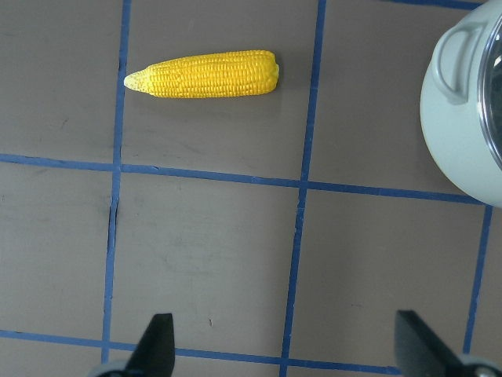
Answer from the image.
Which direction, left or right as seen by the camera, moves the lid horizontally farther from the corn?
right
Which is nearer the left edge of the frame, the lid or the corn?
the corn
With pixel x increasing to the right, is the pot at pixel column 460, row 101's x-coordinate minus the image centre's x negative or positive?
positive
